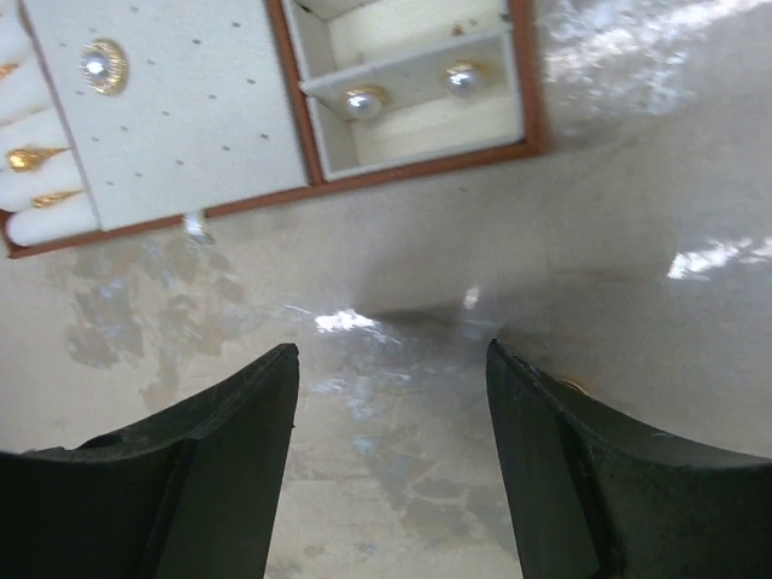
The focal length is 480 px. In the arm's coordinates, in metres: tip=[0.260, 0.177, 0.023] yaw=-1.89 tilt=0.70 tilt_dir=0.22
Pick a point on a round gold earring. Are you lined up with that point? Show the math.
Round gold earring: pixel (103, 64)
Spot straight below the gripper: (407, 338)
Offset right in the image ≈ -0.088 m
Offset up in the image ≈ 0.088 m
Image right, in the arm's axes = (cos(yaw), sin(yaw)) = (cos(-1.89), sin(-1.89)) = (-0.314, -0.949)
Image up, in the arm's axes = (-sin(yaw), cos(yaw)) = (0.949, -0.314)
Move = offset right × image right + offset up × image up = -0.088 × (-0.314, -0.949) + 0.088 × (0.949, -0.314) = (0.111, 0.056) m
Target = tip + move = (0.260, 0.177) + (0.111, 0.056) = (0.371, 0.233) m
Distance to move = √(0.111² + 0.056²) = 0.124 m
Lined up (within 0.02 m)? 0.124 ≥ 0.02, so no
